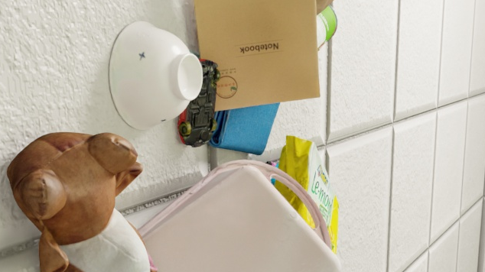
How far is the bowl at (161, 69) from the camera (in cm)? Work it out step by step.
Edge pixels: (145, 21), (145, 130)
Actual size ≈ 11.9 cm
Size in the image = 130 - 21 = 109 px
Focal length ≈ 700 px
Depth = focal length × actual size / size in the image = 700 × 11.9 / 109 = 76.4 cm
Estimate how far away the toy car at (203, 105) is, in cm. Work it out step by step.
Edge pixels: (210, 60), (191, 146)
Actual size ≈ 10.6 cm
Size in the image = √((210 - 191)² + (146 - 60)²) = 88 px
Depth = focal length × actual size / size in the image = 700 × 10.6 / 88 = 84.3 cm
